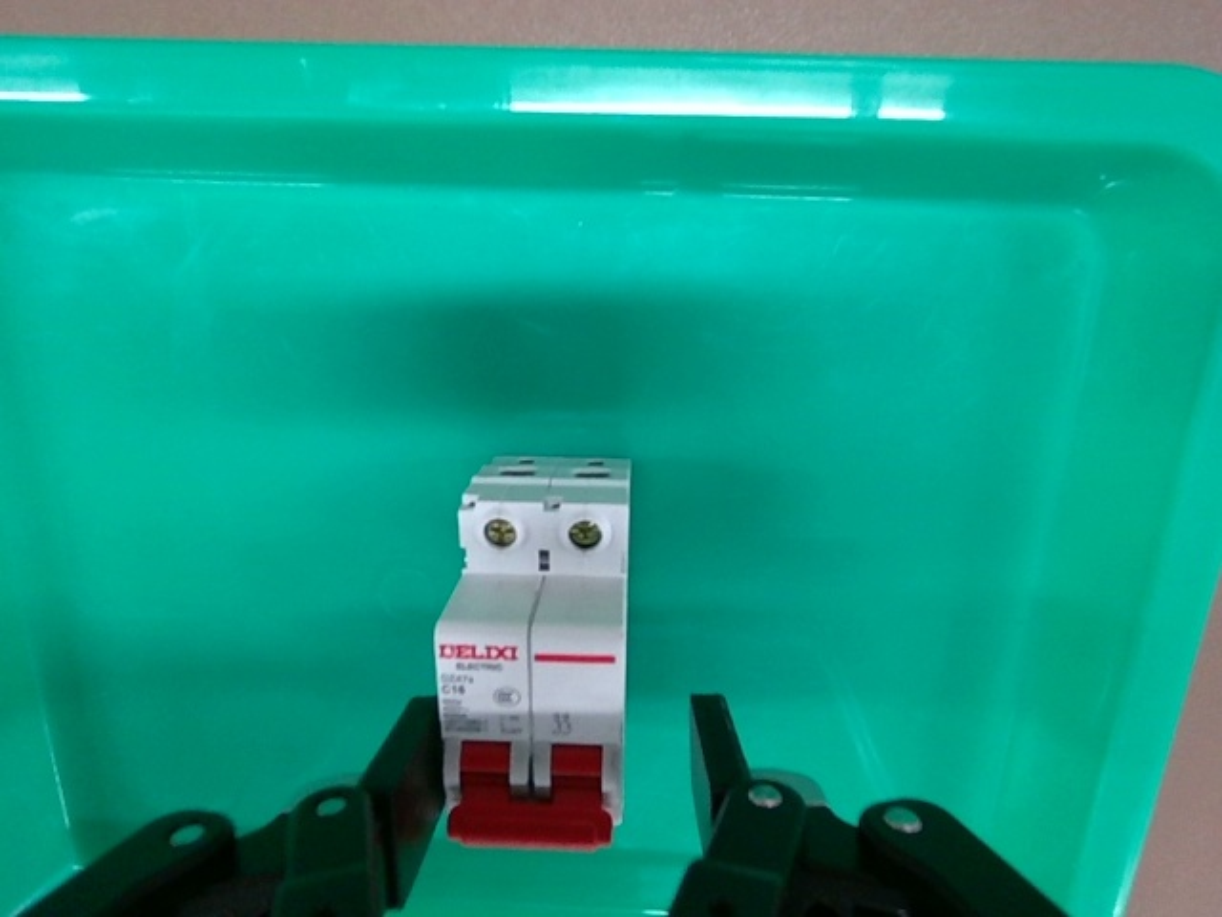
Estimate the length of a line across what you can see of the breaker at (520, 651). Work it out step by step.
True span ≈ 3.5 cm
Opposite edges: (435, 650), (624, 654)
Apparent span = √((624 - 435)² + (654 - 650)²) = 189 px
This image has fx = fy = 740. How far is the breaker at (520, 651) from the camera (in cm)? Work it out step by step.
Distance = focal length × true span / apparent span = 740 × 3.5 / 189 = 13.7 cm
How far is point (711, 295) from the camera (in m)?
0.181
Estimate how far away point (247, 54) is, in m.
0.140
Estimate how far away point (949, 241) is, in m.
0.176
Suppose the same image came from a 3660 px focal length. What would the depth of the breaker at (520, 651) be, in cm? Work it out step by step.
Distance = focal length × true span / apparent span = 3660 × 3.5 / 189 = 67.8 cm
